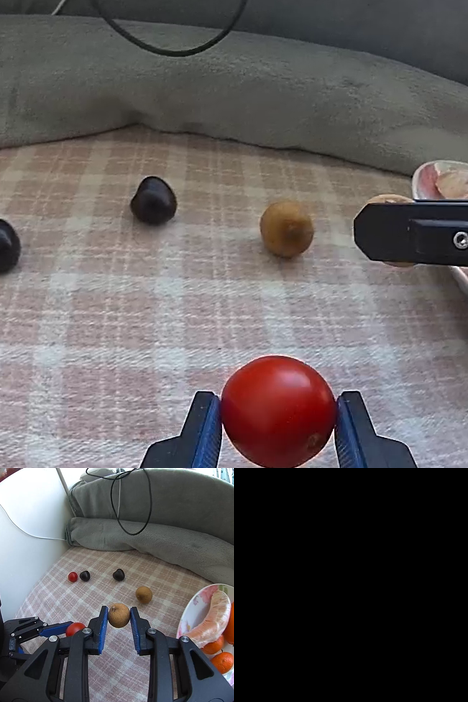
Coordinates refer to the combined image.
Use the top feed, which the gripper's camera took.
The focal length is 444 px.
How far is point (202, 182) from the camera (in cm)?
25.6
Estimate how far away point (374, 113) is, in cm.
29.5
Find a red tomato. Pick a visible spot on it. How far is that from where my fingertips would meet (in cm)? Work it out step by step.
Where the fingertips would meet: pixel (277, 406), depth: about 13.1 cm
Red tomato: pixel (279, 412), depth: about 10.8 cm
Forward = object depth - fingertip depth = 10.8 - 13.1 = -2.3 cm
Right of the fingertips: about 0.0 cm
Down from the fingertips: about -0.4 cm
Distance = sqrt(forward^2 + right^2 + down^2) = sqrt((-2.3)^2 + 0.0^2 + (-0.4)^2) = 2.3 cm
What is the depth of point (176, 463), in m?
0.09
